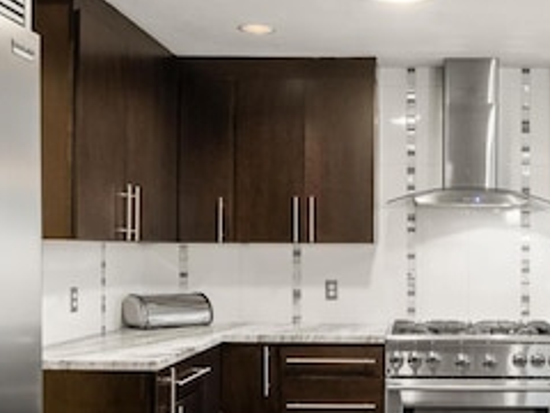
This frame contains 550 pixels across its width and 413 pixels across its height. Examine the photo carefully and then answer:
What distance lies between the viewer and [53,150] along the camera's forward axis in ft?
10.7

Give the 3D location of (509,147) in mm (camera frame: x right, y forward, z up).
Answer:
(1322, 4545, 332)

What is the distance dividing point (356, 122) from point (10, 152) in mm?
2792

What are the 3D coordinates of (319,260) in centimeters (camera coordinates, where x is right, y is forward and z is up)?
(26, 474, -31)

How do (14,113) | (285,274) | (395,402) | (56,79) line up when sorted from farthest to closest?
(285,274), (395,402), (56,79), (14,113)

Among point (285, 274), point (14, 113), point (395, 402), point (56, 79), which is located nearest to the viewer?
point (14, 113)

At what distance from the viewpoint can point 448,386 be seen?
3.92 m

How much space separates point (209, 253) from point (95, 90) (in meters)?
1.56

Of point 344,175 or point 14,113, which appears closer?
point 14,113

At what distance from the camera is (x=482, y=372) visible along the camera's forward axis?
3904 mm

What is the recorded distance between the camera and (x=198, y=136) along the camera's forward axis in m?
4.59

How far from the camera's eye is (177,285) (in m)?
4.82

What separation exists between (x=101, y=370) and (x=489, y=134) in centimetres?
237

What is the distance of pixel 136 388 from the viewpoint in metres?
3.11

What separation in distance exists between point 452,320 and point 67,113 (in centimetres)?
237

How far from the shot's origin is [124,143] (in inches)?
150

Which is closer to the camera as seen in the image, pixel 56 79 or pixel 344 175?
pixel 56 79

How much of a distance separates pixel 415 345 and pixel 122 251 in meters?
1.57

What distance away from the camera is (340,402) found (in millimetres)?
4050

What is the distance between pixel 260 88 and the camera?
14.9 ft

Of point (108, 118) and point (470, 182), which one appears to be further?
point (470, 182)

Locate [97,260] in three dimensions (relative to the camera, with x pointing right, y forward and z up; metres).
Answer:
(-0.82, 4.10, -0.26)

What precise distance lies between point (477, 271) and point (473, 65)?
1142 millimetres
